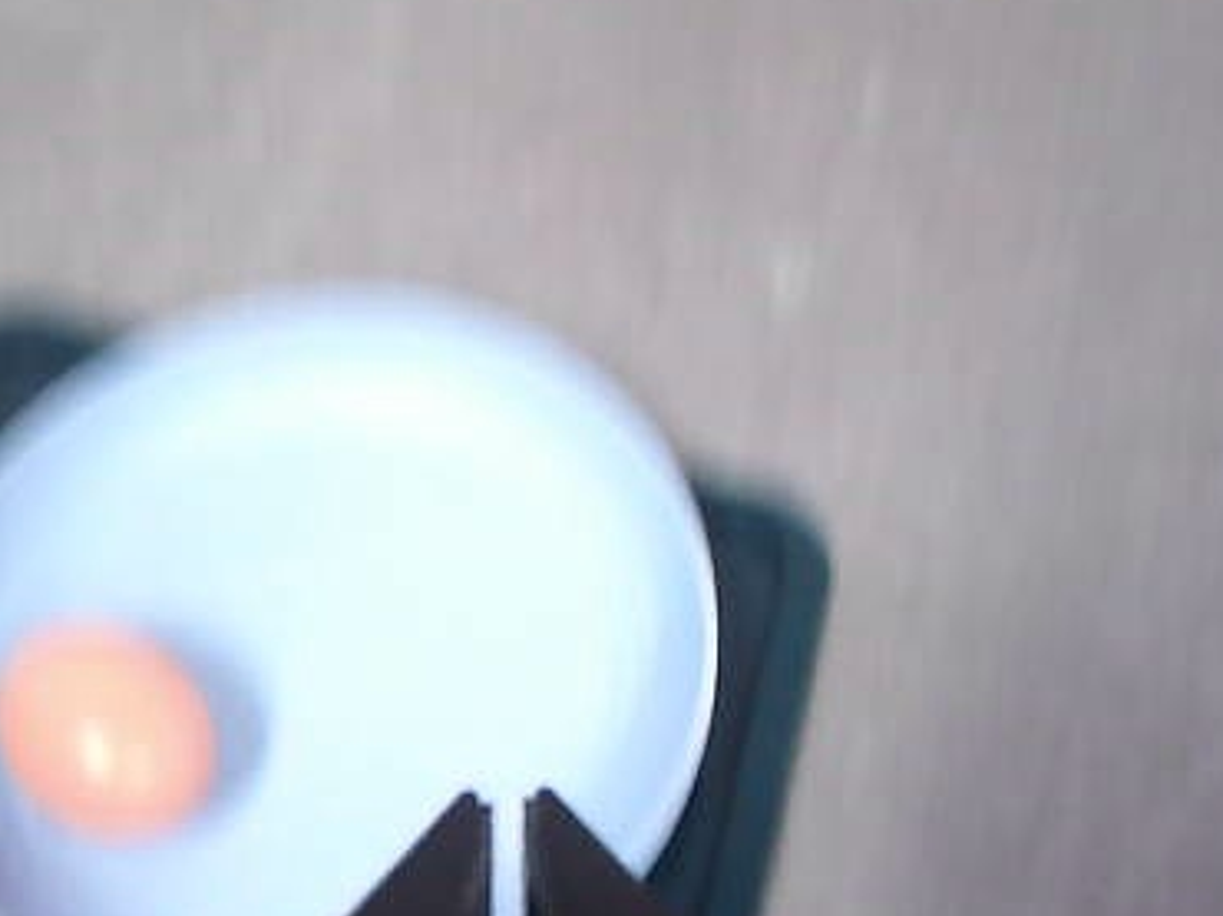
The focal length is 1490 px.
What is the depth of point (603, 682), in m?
0.379
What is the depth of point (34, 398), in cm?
44.2
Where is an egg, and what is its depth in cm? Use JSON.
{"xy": [100, 719], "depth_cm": 34.0}
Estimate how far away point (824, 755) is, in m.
0.380
